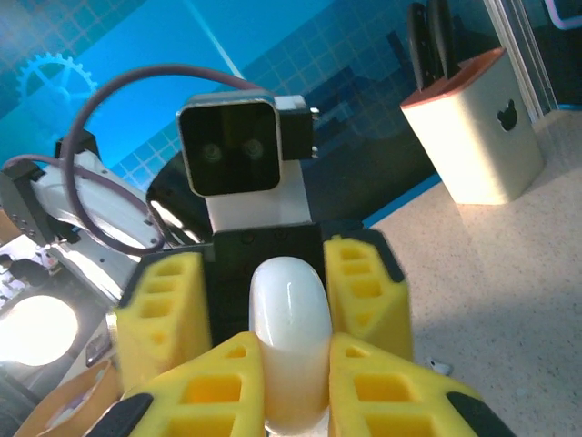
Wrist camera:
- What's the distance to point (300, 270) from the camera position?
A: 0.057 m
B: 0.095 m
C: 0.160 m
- B
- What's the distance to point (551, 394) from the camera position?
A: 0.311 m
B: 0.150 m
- A
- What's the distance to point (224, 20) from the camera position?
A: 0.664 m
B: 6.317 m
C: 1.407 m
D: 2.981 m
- A
